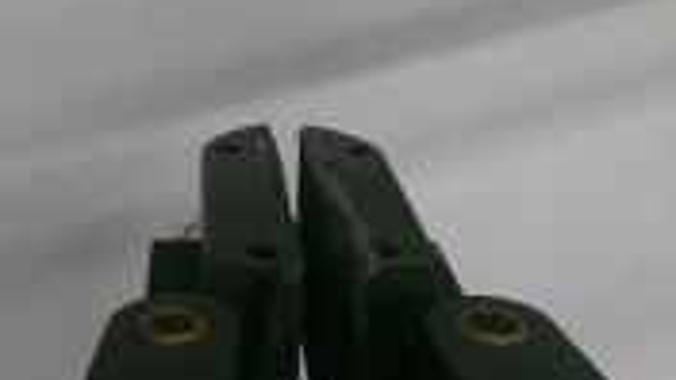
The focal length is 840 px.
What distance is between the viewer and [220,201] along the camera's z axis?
9.2 cm

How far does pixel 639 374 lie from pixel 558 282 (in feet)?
0.074

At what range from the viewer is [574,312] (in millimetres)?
163

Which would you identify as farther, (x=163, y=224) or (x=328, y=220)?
(x=163, y=224)

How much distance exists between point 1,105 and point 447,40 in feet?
0.290

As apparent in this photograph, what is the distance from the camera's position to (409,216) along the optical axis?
0.091 m

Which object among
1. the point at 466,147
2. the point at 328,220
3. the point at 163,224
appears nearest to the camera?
the point at 328,220

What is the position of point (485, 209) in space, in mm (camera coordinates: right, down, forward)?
(27, 4, 163)

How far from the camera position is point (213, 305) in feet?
0.248

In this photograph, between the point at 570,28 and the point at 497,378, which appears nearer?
the point at 497,378

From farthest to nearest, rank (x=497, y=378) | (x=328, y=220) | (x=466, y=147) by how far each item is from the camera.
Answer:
(x=466, y=147)
(x=328, y=220)
(x=497, y=378)

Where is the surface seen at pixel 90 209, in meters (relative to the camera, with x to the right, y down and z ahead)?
(-0.042, 0.003, 0.137)

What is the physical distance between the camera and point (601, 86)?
0.183m

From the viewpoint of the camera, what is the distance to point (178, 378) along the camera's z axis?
6.6cm

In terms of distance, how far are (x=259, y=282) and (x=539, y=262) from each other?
0.094m

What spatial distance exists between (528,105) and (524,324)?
10.4 centimetres

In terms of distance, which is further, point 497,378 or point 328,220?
point 328,220

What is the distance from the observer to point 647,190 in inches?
7.00

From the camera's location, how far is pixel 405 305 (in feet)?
0.270

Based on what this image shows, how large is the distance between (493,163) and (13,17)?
0.094 metres

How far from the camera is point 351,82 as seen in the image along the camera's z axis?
16.2 centimetres

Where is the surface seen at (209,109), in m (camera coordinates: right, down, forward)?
(-0.024, -0.015, 0.150)

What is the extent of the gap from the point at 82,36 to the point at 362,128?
55mm
